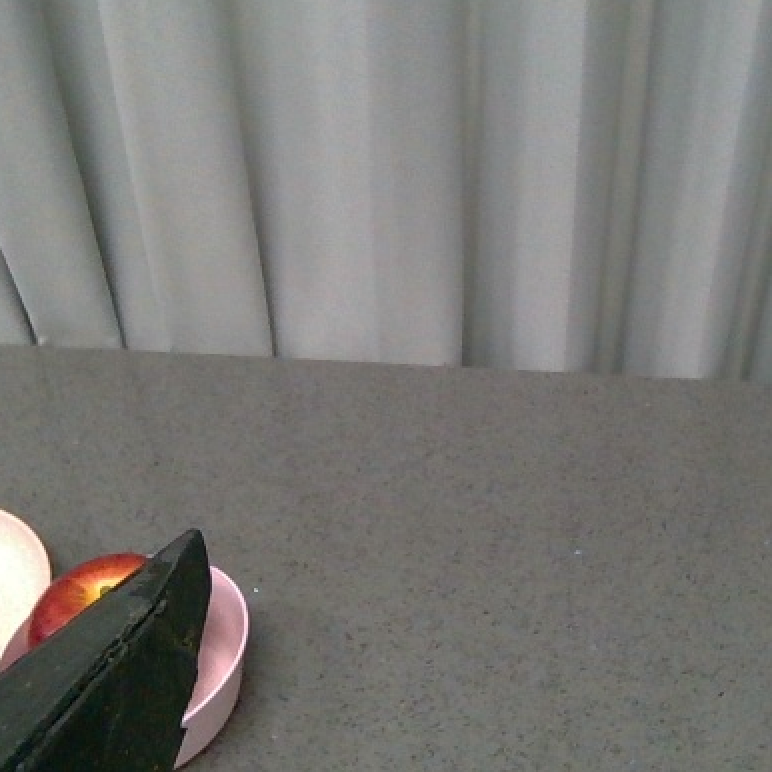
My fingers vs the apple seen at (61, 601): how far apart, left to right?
left by 201 millimetres
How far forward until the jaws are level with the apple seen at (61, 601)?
202 millimetres
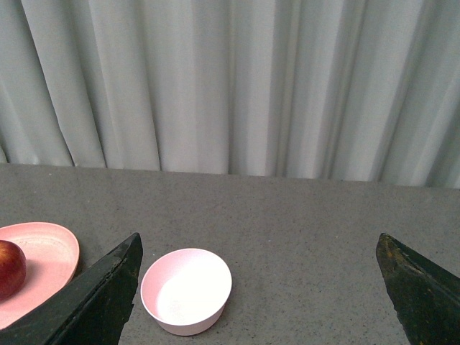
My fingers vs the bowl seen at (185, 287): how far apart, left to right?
left by 77 millimetres
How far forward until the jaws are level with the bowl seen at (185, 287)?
216 millimetres
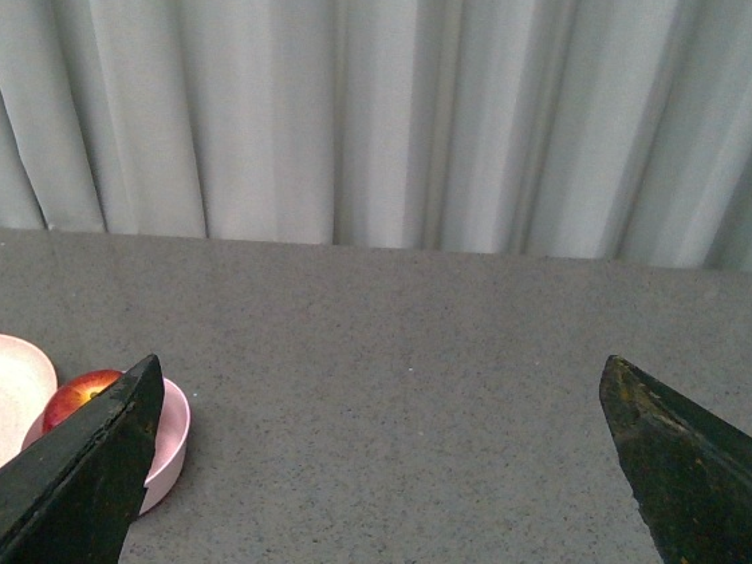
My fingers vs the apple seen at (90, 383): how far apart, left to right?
left by 185 millimetres
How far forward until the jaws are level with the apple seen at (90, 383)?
216 millimetres
